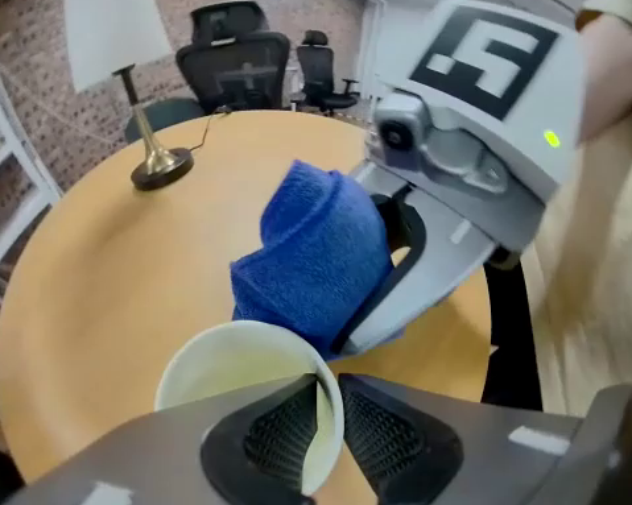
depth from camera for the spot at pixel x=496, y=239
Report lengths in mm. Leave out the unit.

86

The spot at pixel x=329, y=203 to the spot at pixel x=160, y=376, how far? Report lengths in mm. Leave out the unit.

203

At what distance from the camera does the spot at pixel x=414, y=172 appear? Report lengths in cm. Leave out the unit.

11

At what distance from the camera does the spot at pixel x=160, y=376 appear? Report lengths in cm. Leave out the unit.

13

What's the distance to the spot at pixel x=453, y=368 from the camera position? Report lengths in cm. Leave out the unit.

15

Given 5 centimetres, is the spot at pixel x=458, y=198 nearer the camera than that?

no

